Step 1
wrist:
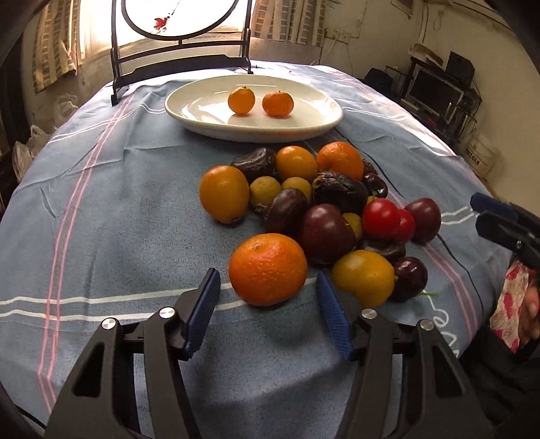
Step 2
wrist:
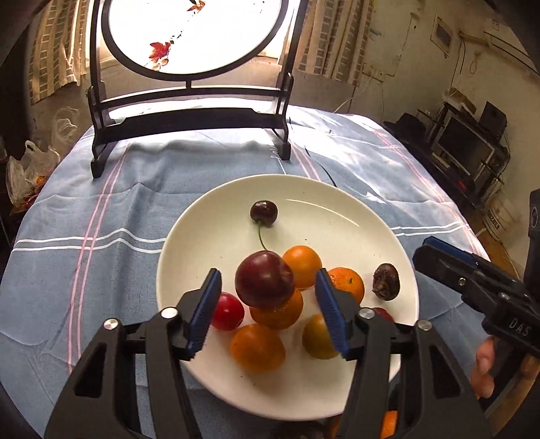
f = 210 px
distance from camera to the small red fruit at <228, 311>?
13.8 centimeters.
